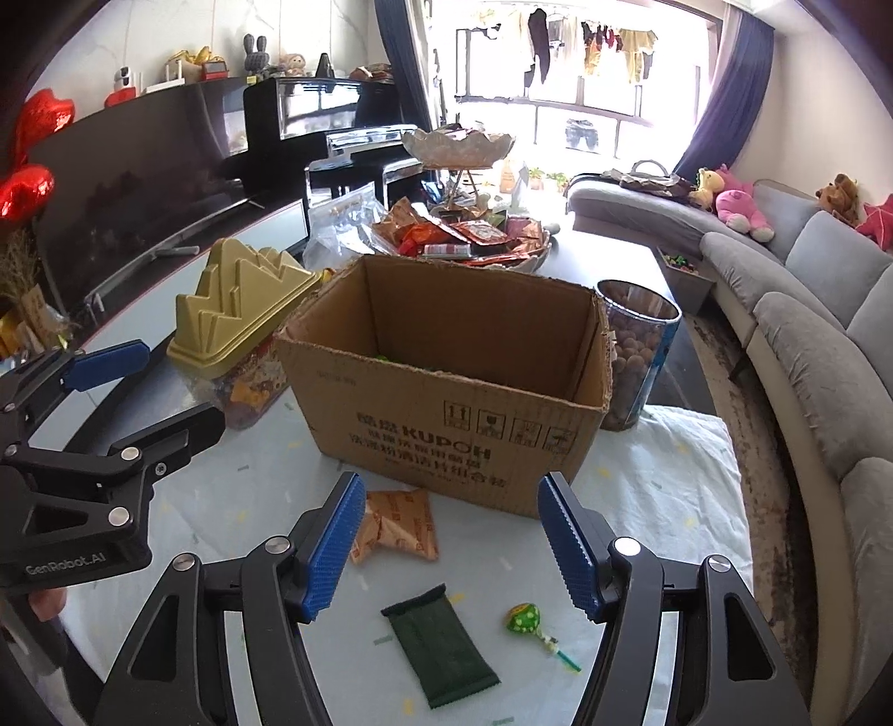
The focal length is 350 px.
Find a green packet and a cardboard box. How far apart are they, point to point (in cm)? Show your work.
Green packet: at (447, 664), depth ≈ 18.2 cm
Cardboard box: at (488, 394), depth ≈ 18.8 cm
Gap across the image ≈ 19.1 cm
Depth gap = 18.8 - 18.2 = 0.6 cm
Distance = sqrt(gap across the image^2 + depth gap^2) = sqrt(19.1^2 + 0.6^2) = 19.1 cm
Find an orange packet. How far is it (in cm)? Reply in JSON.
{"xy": [398, 520], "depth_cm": 24.6}
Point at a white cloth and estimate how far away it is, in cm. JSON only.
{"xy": [665, 479], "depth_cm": 30.1}
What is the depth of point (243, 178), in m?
1.370
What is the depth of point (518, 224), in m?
0.514
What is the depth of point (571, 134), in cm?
299.5
